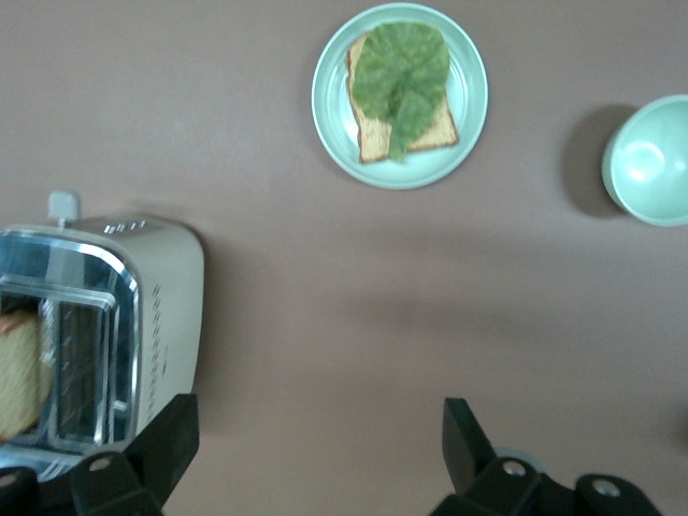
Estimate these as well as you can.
depth separation the spot at pixel 176,459 to the spot at pixel 231,110 = 365 millimetres.
the spot at pixel 286,54 depth (from camera) = 485 millimetres.
depth reading for the spot at pixel 483,317 = 538 millimetres.
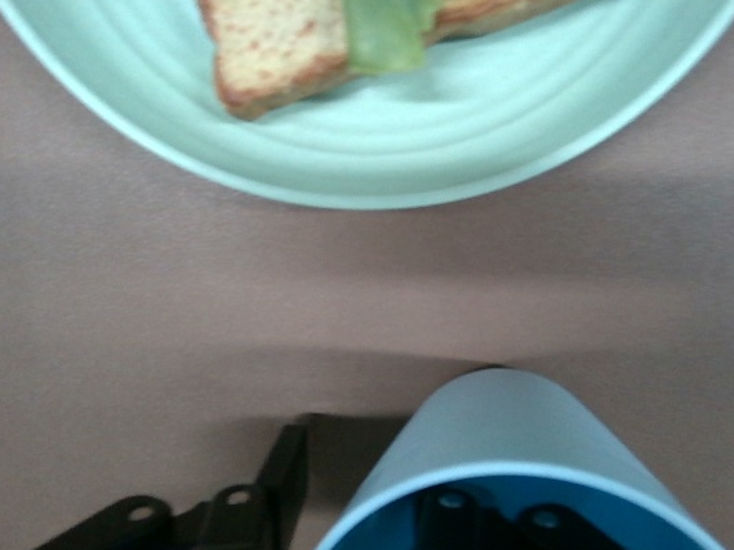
depth separation the spot at pixel 72,547 to the spot at pixel 723,197 = 46 millimetres.
the spot at pixel 155,268 depth (from camera) = 161 millimetres.
depth reading for the spot at pixel 4,263 = 164 millimetres.
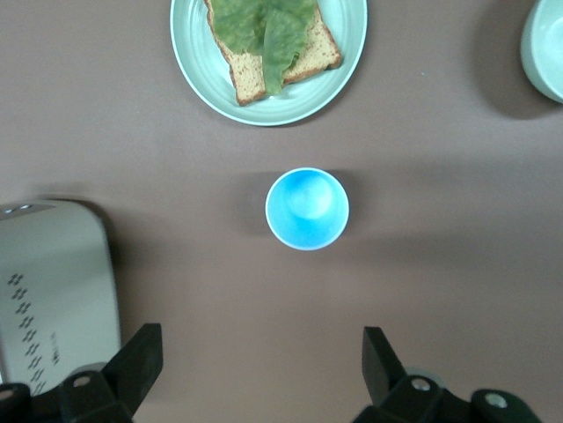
depth separation the spot at pixel 316,38 to the spot at pixel 355,374 = 98 millimetres.
the spot at pixel 391,46 depth (from camera) = 354 millimetres.
depth reading for the spot at pixel 410,144 = 372 millimetres.
